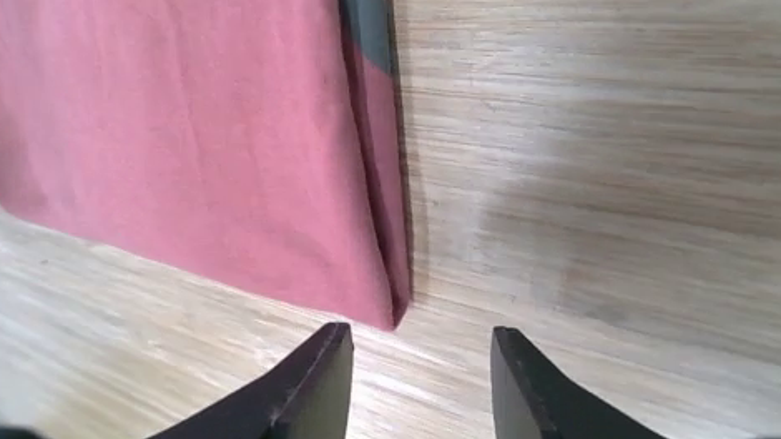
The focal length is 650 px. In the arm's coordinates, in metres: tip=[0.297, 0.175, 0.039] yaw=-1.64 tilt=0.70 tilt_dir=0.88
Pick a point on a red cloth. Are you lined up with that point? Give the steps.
Red cloth: pixel (163, 93)
Where the gripper would land, going straight down: (478, 287)
Gap right in the image ≈ -0.103 m
Gap up in the image ≈ 0.038 m
Image right, in the arm's axes = (cos(yaw), sin(yaw)) = (cos(-1.64), sin(-1.64)) = (-0.069, -0.998)
Image up, in the arm's axes = (-sin(yaw), cos(yaw)) = (0.998, -0.069)
Move = gap right × image right + gap up × image up = -0.103 × (-0.069, -0.998) + 0.038 × (0.998, -0.069) = (0.045, 0.100) m
Target = tip + move = (0.297, 0.175) + (0.045, 0.100) = (0.342, 0.275) m
Length of the move = √(0.045² + 0.100²) = 0.110 m
Lined up (within 0.02 m)? 0.110 ≥ 0.02, so no
